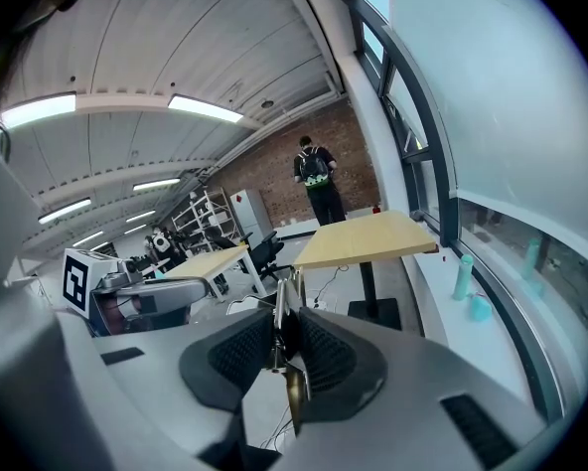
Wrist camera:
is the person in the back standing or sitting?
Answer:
Standing
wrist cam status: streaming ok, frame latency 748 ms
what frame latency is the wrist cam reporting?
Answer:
748 ms
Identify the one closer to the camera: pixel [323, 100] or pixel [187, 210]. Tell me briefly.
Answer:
Should be pixel [323, 100].
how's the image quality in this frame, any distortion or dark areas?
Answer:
It's a bright wide-angle view with strong fisheye distortion, dark corners and some softness.
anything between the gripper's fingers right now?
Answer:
Yes, there's a thin, shiny, crinkled-looking item with silver and brownish-gold tones between the black pads.
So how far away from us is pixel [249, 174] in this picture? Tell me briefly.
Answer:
It's 3.69 m away.
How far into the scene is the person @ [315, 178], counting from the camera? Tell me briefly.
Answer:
Looks like 1.85 m.
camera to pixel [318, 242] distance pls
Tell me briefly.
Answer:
About 0.90 m.
